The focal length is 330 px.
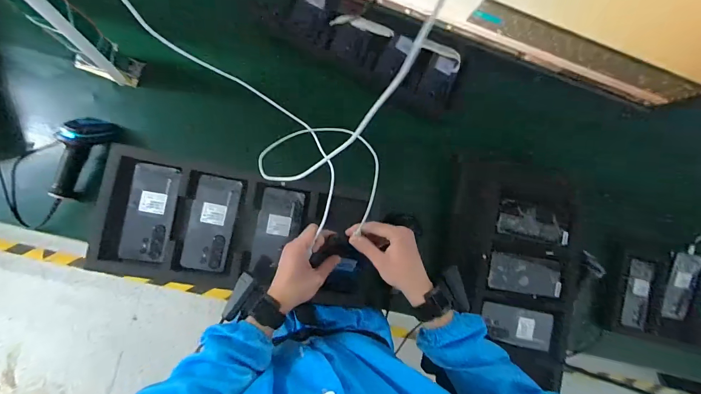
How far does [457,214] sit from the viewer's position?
0.683 meters

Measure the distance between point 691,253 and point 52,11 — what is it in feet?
4.213

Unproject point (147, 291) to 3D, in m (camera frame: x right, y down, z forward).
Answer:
(-0.815, 0.379, 1.319)

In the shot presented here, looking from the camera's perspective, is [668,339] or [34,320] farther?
[34,320]

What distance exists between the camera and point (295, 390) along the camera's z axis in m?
0.367

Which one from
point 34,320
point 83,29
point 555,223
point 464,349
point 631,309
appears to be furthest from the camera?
point 34,320

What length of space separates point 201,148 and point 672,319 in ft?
3.894

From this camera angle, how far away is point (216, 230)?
59.1cm

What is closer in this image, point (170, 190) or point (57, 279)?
point (170, 190)

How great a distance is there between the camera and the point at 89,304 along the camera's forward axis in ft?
4.222

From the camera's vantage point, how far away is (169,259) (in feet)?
1.881

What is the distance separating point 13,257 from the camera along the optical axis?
129.3cm

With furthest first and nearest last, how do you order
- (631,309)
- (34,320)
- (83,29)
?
(34,320)
(631,309)
(83,29)

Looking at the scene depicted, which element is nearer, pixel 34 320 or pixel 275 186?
pixel 275 186

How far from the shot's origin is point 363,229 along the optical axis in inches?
19.30

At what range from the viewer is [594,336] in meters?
0.779

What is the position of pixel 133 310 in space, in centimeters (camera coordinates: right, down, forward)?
(-85.9, 44.9, 130.0)

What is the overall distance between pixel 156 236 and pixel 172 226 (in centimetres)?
2.9

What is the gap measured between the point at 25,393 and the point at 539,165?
6.012 feet

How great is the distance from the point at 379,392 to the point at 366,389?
0.015 meters

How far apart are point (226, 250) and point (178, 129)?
363 millimetres

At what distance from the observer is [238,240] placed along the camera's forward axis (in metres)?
0.596

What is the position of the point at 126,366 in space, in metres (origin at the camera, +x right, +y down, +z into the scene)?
(-0.869, 0.657, 1.270)
